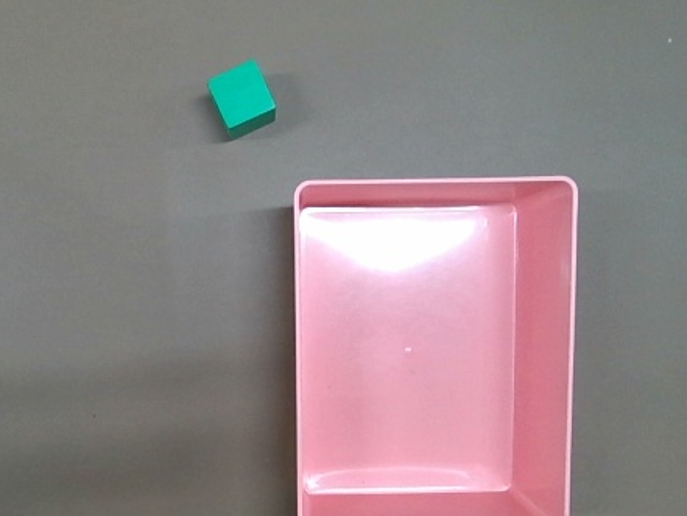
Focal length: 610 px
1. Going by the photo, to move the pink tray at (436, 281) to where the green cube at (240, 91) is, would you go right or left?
left
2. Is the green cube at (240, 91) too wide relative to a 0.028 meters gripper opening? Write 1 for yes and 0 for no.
1
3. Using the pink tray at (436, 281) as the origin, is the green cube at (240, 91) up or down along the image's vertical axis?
up
